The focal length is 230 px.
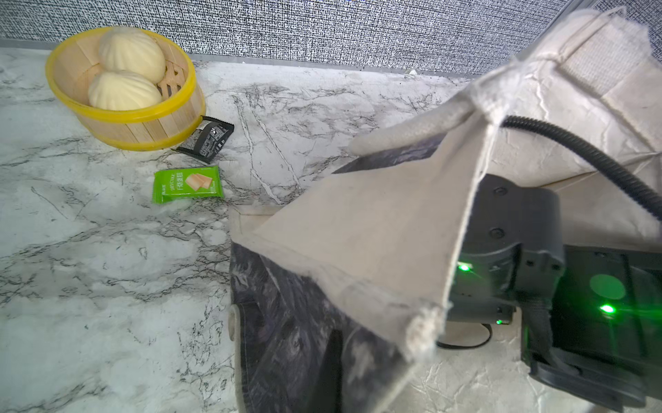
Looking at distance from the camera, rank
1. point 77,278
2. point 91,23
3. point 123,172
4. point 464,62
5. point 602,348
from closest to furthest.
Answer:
point 602,348
point 77,278
point 123,172
point 91,23
point 464,62

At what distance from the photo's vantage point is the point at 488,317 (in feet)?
0.473

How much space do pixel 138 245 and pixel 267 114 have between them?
0.880ft

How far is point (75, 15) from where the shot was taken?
368 mm

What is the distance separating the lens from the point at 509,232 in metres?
0.113

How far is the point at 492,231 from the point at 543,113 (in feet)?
0.288

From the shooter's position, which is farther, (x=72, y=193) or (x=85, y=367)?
(x=72, y=193)

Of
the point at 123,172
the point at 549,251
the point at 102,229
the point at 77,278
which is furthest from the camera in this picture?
the point at 123,172

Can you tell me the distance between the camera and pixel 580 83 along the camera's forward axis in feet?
0.445

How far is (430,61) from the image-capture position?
0.612m

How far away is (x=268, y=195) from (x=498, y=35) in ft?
2.354

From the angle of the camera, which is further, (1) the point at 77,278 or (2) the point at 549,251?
(1) the point at 77,278

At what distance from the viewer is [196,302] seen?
0.276 metres

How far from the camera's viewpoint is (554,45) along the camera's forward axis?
0.448 ft

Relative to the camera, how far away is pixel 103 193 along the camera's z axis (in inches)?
11.71

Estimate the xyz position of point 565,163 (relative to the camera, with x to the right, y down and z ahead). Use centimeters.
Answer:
(15.4, -2.9, 15.6)

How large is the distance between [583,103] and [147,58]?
1.555 feet

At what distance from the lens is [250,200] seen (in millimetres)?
344

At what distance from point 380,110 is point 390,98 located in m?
0.049

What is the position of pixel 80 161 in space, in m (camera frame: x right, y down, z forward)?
(-0.340, -0.060, 0.306)

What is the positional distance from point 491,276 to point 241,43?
1.812ft

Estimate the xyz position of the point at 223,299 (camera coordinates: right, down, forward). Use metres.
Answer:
(-0.140, 0.104, 0.284)

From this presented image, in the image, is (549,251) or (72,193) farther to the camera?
(72,193)
